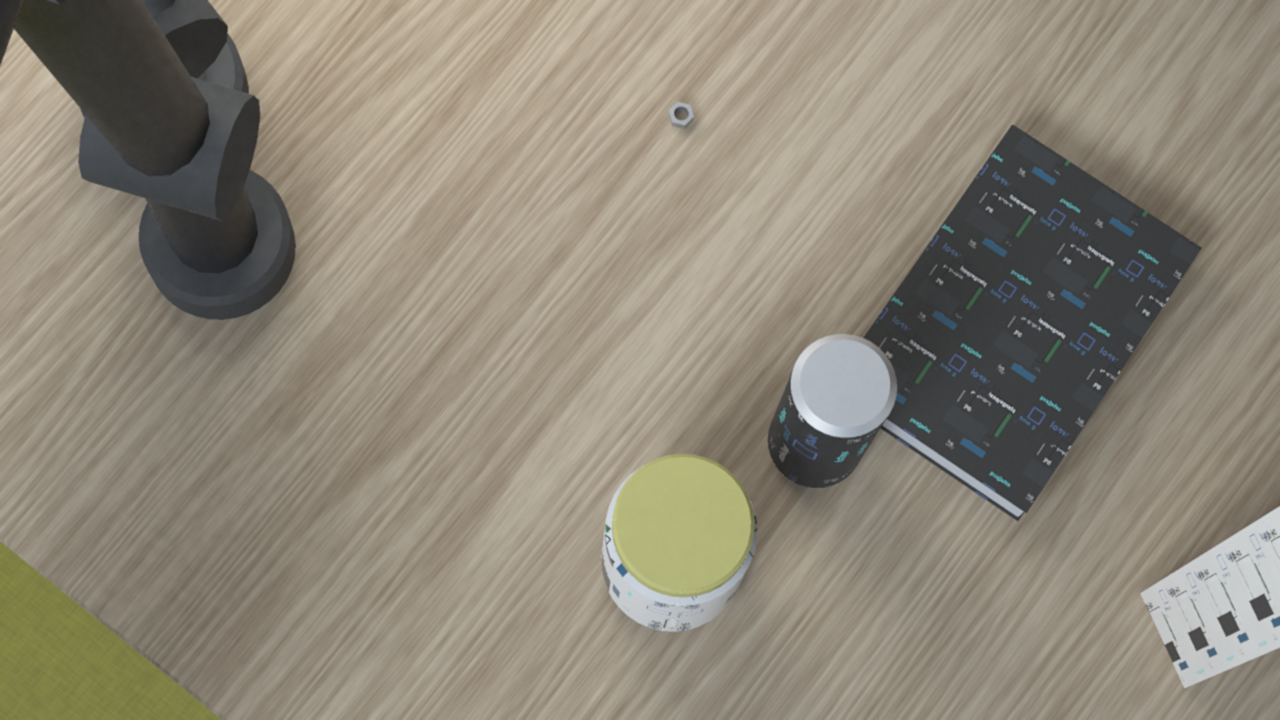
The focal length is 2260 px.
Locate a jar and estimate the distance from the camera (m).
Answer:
(677, 542), 1.117 m

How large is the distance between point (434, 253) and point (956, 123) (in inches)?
12.18

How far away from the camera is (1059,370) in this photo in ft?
4.083

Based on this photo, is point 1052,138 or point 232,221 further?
point 1052,138

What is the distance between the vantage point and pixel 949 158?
4.264ft

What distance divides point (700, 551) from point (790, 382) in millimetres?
96

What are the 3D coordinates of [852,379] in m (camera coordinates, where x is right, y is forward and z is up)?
(0.106, 1.125, -0.010)

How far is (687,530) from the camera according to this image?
111.9 cm

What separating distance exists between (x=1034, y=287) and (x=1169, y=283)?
7.6cm

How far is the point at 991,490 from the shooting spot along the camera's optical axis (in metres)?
1.235

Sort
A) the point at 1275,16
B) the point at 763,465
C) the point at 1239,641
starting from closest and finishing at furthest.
the point at 1239,641, the point at 763,465, the point at 1275,16

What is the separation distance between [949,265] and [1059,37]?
16.7 centimetres

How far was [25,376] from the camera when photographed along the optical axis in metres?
1.246

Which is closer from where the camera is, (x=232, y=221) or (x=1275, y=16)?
(x=232, y=221)

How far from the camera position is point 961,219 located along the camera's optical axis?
1265 mm

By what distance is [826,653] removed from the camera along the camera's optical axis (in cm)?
122.4

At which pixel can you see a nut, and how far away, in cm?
(681, 108), 129.7 cm

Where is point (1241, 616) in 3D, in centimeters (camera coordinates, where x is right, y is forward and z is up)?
(29.2, 110.0, -12.5)

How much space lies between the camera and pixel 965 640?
1228mm
